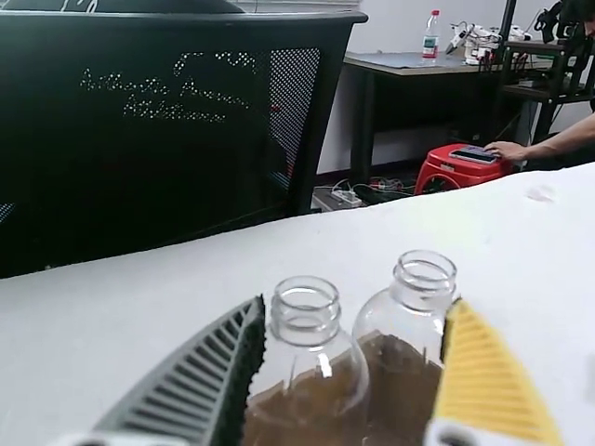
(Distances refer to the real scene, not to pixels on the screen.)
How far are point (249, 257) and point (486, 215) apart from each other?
0.211m

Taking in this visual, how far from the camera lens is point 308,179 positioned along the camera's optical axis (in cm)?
52.4

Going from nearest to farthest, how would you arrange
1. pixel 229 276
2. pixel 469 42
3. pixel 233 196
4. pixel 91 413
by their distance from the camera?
1. pixel 91 413
2. pixel 229 276
3. pixel 233 196
4. pixel 469 42

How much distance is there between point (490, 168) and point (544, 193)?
97.4cm

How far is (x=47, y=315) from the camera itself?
0.272 metres

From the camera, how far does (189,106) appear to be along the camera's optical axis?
1.398 ft

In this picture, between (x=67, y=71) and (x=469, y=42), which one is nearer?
(x=67, y=71)

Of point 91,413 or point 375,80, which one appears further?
point 375,80

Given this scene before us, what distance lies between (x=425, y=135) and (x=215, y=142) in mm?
1720

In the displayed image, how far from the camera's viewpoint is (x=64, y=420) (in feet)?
0.674

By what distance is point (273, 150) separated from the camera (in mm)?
491

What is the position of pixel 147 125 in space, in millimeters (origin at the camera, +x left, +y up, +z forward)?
(153, 99, 424)

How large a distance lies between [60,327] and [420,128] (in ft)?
6.325

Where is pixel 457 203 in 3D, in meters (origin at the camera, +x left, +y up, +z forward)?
(-0.147, 0.020, 0.390)

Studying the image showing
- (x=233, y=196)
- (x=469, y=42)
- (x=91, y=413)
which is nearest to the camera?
(x=91, y=413)

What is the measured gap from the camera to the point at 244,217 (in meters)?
0.530

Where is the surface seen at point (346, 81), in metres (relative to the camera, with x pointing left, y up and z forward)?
(-0.204, 0.620, 1.819)

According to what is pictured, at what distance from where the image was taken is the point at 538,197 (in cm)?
39.7

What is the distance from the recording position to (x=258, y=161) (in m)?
0.494

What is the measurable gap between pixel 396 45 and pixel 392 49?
0.024 meters

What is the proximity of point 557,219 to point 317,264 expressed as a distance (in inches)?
8.49

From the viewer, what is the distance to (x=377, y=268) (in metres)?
0.306
